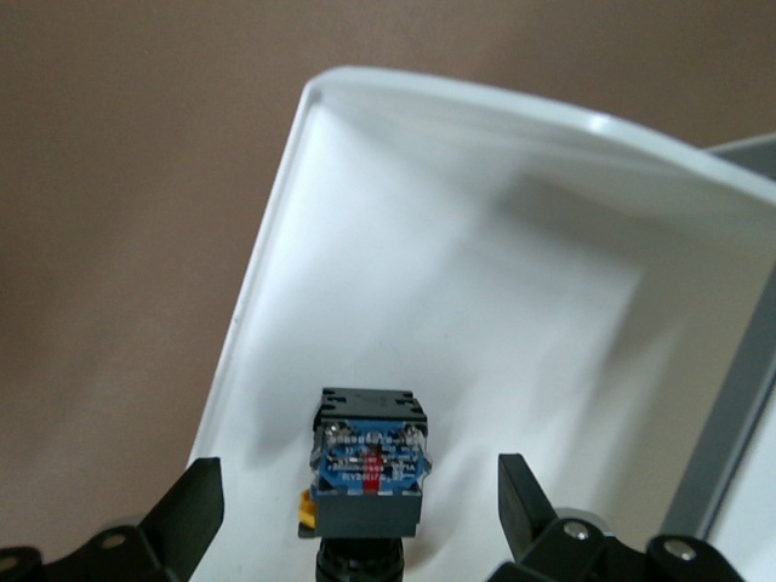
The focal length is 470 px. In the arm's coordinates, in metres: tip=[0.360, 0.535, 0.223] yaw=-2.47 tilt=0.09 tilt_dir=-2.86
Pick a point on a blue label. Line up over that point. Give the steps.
Blue label: at (370, 467)
Going straight down, the gripper lands at: (360, 463)
Gap right in the image ≈ 0.002 m
Gap up in the image ≈ 0.010 m
Image right, in the arm's axes = (cos(yaw), sin(yaw)) = (cos(-2.47), sin(-2.47)) = (-0.783, -0.622)
Image up, in the arm's axes = (-sin(yaw), cos(yaw)) = (0.622, -0.783)
Move = gap right × image right + gap up × image up = 0.002 × (-0.783, -0.622) + 0.010 × (0.622, -0.783) = (0.005, -0.009) m
Goal = tip + move = (0.360, 0.535) + (0.005, -0.009) = (0.365, 0.526) m
Distance to move = √(0.005² + (-0.009)²) = 0.010 m
Lined up before the move (within 0.02 m)? 0.010 < 0.02, so yes
